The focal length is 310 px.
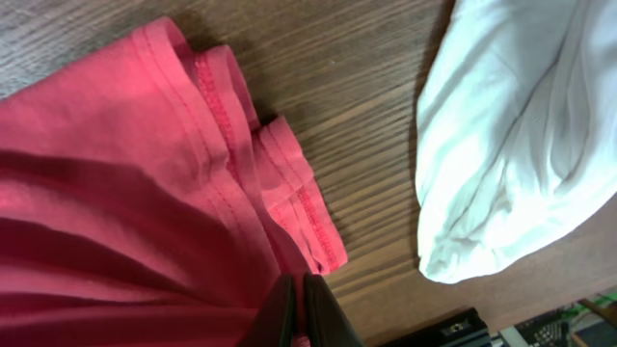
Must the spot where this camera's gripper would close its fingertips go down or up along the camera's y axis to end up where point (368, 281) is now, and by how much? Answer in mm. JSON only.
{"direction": "down", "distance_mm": 49}

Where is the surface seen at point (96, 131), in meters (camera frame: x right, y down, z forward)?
(-0.091, -0.018, 0.136)

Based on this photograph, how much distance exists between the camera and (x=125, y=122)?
135mm

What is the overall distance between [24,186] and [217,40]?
0.108 m

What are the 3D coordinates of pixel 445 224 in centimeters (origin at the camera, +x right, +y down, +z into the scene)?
(9.6, 3.5, 21.3)

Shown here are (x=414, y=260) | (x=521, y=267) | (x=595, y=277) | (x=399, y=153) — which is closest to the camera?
(x=399, y=153)

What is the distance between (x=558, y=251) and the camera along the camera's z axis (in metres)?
0.257

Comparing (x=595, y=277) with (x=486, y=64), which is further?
(x=595, y=277)

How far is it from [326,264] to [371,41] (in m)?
0.135

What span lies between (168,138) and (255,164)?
41 millimetres

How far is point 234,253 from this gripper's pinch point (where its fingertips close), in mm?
74

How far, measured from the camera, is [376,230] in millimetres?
212

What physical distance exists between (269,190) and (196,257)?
51mm

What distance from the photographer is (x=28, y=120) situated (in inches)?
5.20

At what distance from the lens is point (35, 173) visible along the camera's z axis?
0.464 feet

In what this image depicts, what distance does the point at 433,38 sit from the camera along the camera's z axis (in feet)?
0.496

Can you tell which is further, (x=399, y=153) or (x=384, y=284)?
(x=384, y=284)

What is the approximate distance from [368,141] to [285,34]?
0.236 ft

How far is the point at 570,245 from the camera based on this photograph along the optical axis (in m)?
0.254

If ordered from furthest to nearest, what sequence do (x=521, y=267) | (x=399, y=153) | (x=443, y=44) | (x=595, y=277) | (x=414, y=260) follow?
(x=595, y=277) → (x=521, y=267) → (x=414, y=260) → (x=399, y=153) → (x=443, y=44)

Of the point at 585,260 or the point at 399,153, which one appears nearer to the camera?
the point at 399,153

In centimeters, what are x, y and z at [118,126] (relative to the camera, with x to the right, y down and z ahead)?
(-8.2, -2.0, 13.5)

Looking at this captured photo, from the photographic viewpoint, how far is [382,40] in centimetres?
14.8

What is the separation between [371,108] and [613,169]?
128 mm

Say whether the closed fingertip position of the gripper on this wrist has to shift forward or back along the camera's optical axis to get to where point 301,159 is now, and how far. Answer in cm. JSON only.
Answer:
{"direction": "forward", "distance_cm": 6.2}

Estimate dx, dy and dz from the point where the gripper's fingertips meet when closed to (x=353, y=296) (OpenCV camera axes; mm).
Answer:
(38, 62, 150)

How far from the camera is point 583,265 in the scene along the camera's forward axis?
272 mm
